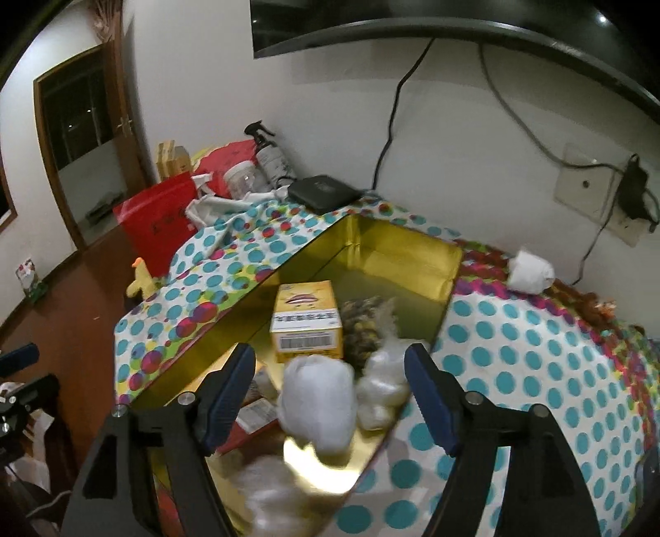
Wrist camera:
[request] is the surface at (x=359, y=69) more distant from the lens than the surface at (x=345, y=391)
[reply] Yep
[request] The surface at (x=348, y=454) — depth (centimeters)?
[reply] 15.6 centimetres
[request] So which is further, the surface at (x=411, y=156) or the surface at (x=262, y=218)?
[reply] The surface at (x=262, y=218)
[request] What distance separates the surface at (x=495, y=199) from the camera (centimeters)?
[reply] 30.9 centimetres
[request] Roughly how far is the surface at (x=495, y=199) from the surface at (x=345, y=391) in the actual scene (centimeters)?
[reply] 35.1 centimetres
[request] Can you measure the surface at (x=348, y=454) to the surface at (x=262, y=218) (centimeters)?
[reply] 39.2 centimetres
